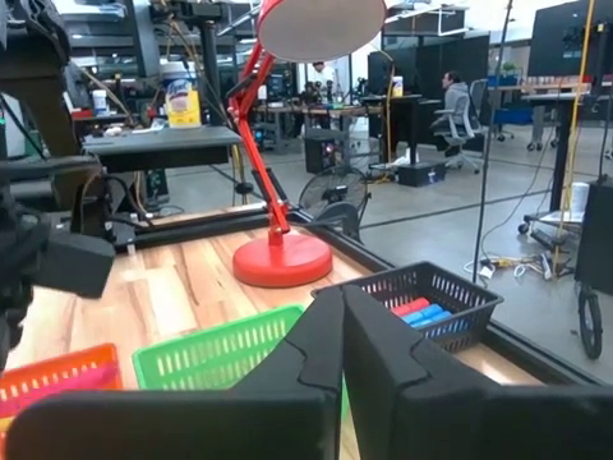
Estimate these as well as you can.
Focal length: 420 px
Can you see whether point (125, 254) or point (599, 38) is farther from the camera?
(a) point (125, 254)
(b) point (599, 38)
b
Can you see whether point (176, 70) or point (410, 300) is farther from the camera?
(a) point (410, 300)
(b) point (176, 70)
b
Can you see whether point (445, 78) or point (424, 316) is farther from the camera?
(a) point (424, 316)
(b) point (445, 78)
b
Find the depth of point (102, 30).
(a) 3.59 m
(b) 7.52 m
a
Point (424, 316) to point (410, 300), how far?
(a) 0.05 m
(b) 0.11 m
a
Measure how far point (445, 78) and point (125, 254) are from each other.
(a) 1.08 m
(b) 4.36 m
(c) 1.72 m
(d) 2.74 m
b
